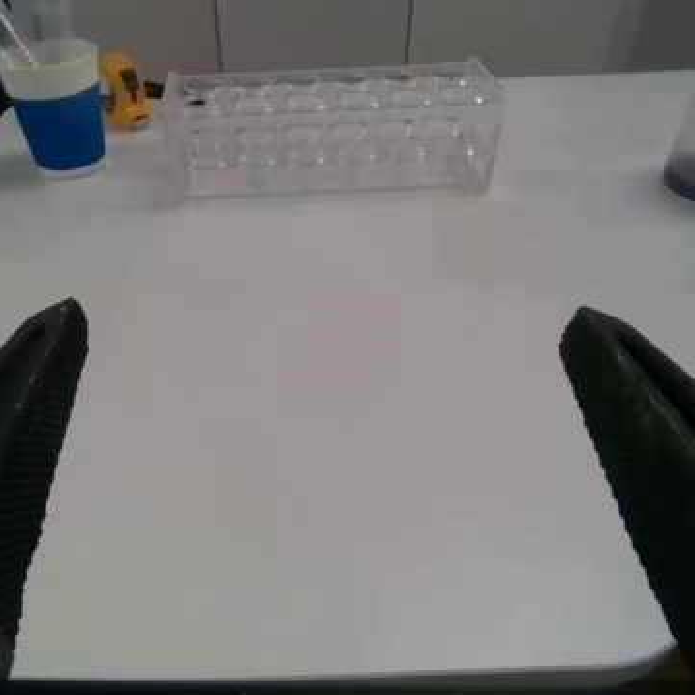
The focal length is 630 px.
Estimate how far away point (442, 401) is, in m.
0.308
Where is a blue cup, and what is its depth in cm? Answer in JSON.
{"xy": [55, 90], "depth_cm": 46.3}
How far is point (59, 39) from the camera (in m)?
0.475
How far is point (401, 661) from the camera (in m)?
0.216
